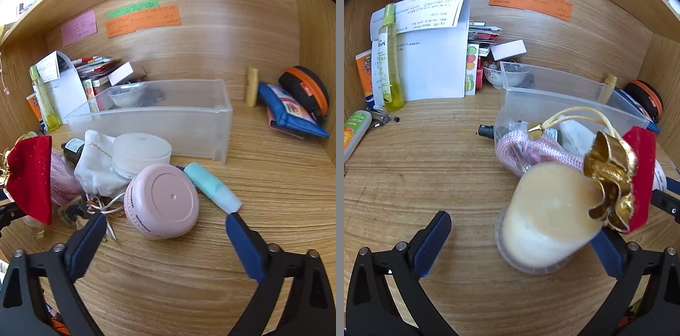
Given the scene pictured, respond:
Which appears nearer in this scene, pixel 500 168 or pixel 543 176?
pixel 543 176

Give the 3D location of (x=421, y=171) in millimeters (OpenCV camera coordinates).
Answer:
(-100, 4, 155)

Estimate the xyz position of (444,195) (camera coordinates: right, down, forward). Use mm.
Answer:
(-65, 27, 142)

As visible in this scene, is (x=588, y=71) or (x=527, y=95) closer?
(x=527, y=95)

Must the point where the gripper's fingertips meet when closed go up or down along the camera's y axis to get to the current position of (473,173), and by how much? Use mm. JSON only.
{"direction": "up", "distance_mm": 28}

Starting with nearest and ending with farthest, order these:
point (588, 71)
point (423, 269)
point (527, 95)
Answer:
1. point (423, 269)
2. point (527, 95)
3. point (588, 71)

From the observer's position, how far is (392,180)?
0.459 ft

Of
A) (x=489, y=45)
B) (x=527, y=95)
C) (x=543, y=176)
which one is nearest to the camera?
(x=543, y=176)

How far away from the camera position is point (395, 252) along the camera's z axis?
0.184 ft

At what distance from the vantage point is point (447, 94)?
0.898ft

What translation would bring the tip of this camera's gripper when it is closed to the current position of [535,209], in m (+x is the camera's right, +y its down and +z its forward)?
(0.008, -0.014, -0.053)

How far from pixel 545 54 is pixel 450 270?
0.466 m

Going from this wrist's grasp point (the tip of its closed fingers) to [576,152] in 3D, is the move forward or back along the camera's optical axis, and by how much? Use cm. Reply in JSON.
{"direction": "forward", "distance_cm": 3.0}

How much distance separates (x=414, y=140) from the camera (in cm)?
18.5

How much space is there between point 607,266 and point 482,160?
15.8 centimetres

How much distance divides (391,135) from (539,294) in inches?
10.51

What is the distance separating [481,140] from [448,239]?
0.130m

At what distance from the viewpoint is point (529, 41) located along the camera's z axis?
307 millimetres

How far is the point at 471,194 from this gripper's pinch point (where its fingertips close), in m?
0.047

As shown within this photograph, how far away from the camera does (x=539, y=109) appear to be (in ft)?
0.600

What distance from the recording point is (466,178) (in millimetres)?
160

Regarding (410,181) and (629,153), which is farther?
(410,181)

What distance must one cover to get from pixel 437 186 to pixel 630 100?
0.496 meters

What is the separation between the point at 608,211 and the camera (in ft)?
0.216

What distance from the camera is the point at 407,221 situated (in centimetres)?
11.6

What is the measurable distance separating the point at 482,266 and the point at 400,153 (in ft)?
0.538

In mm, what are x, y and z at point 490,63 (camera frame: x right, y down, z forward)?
(-48, -221, 283)
